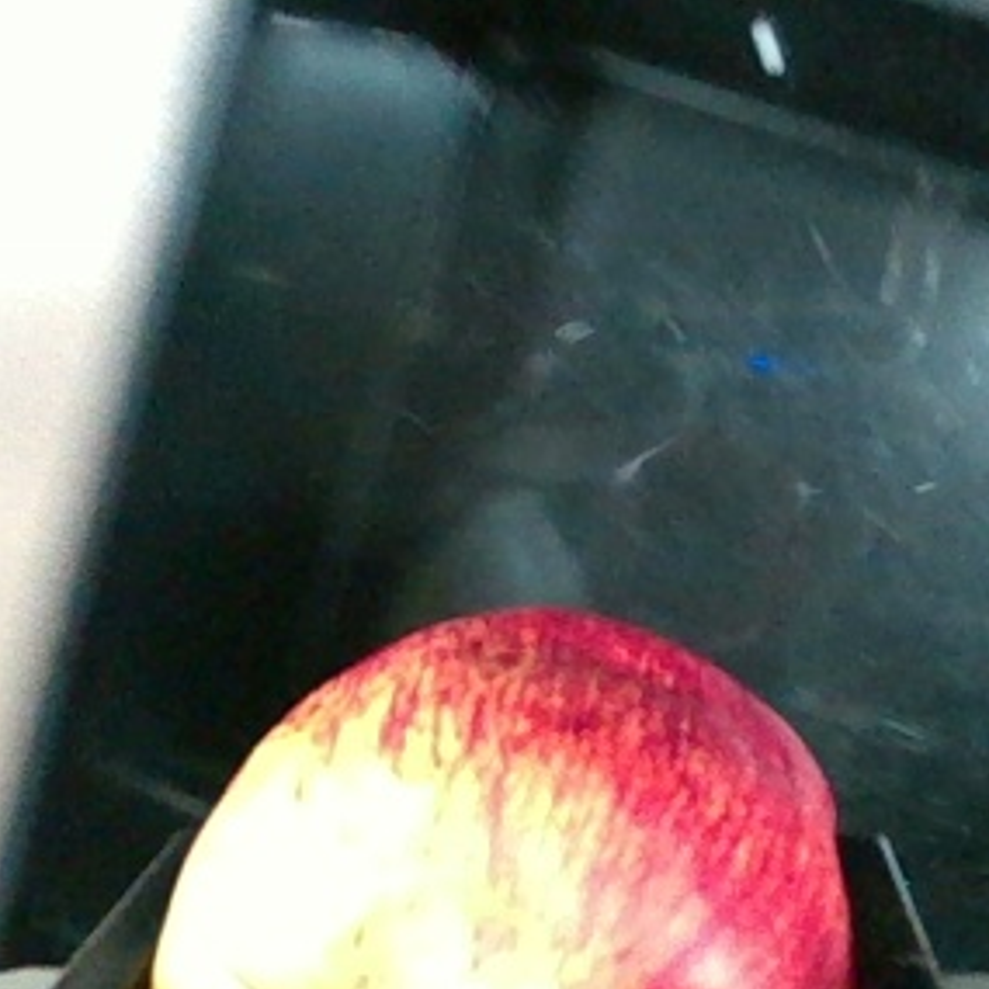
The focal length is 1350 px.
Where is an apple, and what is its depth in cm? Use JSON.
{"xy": [504, 966], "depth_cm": 11.4}
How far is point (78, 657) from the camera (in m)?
0.194
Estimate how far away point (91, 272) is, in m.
0.280
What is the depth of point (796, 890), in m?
0.123
